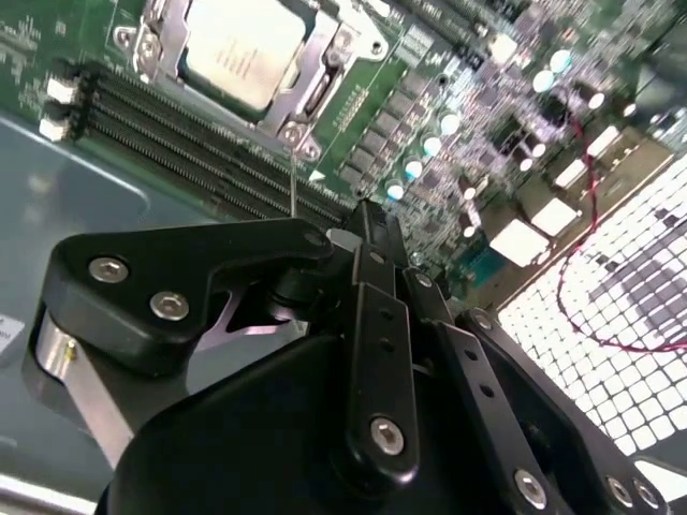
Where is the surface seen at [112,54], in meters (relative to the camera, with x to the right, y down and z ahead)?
(-0.104, -0.090, 0.189)

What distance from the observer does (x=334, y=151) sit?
0.688 ft

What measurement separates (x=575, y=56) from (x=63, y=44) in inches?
8.84

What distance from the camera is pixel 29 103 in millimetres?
205

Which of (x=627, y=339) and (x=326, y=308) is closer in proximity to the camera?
(x=326, y=308)

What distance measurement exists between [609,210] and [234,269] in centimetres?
16.4

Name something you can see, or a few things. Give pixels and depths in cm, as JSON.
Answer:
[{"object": "cpu", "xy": [237, 48], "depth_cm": 17.7}]

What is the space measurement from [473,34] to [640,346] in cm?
13.3

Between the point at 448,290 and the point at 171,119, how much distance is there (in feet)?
0.545

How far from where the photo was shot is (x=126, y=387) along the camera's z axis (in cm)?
6.9

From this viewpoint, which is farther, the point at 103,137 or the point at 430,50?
the point at 103,137

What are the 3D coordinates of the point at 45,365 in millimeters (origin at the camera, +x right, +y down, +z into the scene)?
(-55, 21, 78)

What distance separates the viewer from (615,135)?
0.595 ft

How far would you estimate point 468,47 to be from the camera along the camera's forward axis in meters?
0.175

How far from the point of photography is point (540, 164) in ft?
0.673

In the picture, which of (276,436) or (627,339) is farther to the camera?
(627,339)

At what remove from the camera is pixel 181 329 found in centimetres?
7.0

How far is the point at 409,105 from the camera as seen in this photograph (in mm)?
187
